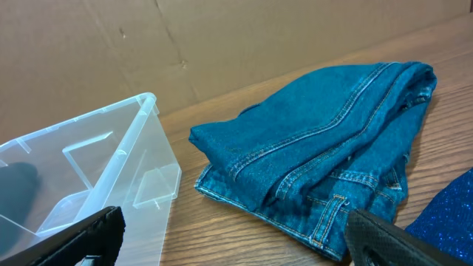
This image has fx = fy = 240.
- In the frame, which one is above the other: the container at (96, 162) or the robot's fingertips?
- The container at (96, 162)
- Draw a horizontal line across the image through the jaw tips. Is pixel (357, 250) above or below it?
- Below
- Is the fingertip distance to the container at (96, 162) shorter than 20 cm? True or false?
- False
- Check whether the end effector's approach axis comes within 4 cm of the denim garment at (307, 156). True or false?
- False
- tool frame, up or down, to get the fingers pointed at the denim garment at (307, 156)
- Down
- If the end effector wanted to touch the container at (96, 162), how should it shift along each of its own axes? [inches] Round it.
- Left by 9 in / down by 5 in / forward by 10 in
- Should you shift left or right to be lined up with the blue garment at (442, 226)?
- Right
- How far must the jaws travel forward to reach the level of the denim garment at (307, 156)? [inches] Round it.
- 6 in
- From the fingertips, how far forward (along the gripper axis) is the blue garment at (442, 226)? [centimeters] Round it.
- 7 cm
